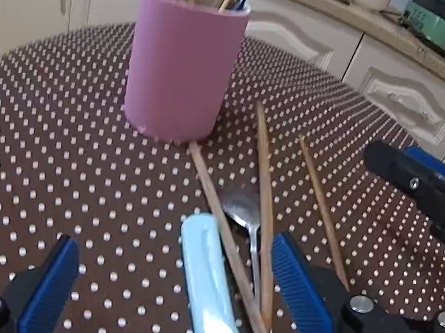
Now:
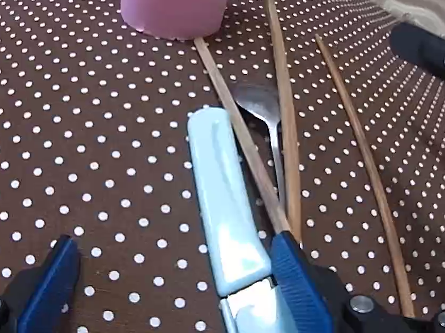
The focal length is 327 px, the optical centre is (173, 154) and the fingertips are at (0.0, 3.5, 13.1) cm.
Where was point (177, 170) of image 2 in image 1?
[170, 268]
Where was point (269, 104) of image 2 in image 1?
[251, 208]
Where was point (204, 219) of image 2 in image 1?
[191, 309]
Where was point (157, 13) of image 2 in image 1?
[157, 117]
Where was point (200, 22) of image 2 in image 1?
[195, 126]
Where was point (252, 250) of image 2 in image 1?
out of view
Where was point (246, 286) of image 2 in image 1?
out of view
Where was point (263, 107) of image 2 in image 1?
[246, 211]
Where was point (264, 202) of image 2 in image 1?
[241, 296]
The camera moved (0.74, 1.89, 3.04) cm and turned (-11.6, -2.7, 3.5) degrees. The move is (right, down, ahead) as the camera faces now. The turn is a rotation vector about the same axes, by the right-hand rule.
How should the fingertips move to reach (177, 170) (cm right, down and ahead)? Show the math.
Same point in image 1: (170, 268)
Lens distortion: too large to triangulate
Depth ≈ 15.0 cm
Right of the camera = (x - centre x) · depth / focal length = (177 - 173) · 15.0 / 327 = 0.2 cm
Down from the camera = (y - centre y) · depth / focal length = (170 - 154) · 15.0 / 327 = 0.7 cm
From the fingertips = (right, down, depth) - fingertips = (0.2, 0.7, 15.0) - (0.0, 3.5, 13.1) = (0.2, -2.8, 1.9) cm
Would the fingertips close on that exact spot? no
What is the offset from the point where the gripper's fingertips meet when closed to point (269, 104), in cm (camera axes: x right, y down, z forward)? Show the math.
Same point in image 1: (251, 208)
Lens distortion: too large to triangulate
Depth ≈ 17.5 cm
Right of the camera ≈ 5.3 cm
Down from the camera ≈ -2.8 cm
From the fingertips = (right, down, depth) - fingertips = (5.3, -2.8, 17.5) - (0.0, 3.5, 13.1) = (5.3, -6.3, 4.4) cm
Would the fingertips close on that exact spot? no
